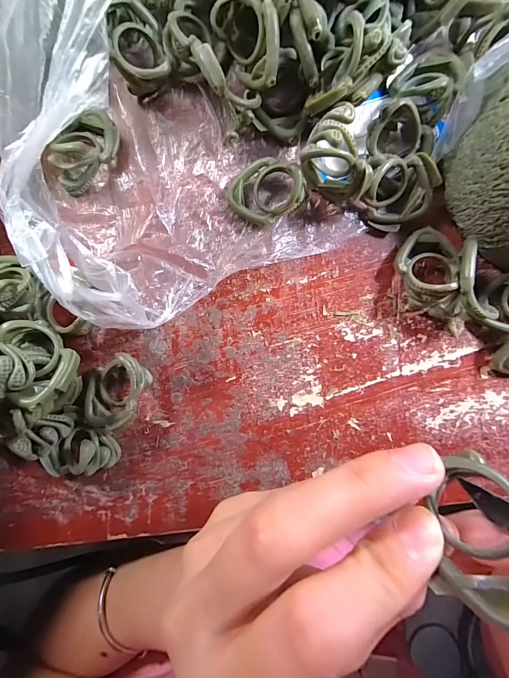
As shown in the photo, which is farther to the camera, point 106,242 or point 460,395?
point 460,395

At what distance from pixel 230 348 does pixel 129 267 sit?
0.214 feet

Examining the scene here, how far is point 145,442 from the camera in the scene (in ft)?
0.56

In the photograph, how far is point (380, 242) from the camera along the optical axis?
16.9 cm

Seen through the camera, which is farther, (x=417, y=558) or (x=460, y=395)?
(x=460, y=395)

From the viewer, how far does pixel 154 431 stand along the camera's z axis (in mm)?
172

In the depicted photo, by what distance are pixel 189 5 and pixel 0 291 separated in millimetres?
155

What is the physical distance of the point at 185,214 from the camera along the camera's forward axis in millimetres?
158

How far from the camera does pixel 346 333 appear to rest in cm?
17.3

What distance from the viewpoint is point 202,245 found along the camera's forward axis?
160 mm

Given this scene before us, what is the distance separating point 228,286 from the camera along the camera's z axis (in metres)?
0.17

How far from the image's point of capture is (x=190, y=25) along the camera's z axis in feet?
0.46

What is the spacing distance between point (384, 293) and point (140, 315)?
124 mm

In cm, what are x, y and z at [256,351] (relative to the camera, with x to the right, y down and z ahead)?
(0.0, 0.6, 17.1)

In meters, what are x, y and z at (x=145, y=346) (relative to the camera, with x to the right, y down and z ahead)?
(-0.059, 0.004, 0.166)

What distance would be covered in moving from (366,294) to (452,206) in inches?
2.33

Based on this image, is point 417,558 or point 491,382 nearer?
point 417,558

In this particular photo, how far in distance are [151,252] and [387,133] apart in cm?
13.3

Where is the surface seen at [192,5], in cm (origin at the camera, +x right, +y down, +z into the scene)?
(-2.9, -15.4, 13.7)

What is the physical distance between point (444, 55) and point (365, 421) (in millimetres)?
182

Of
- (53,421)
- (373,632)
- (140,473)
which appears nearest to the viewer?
(373,632)

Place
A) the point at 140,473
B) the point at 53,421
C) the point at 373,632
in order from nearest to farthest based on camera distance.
the point at 373,632 < the point at 53,421 < the point at 140,473

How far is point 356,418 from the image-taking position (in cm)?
17.9
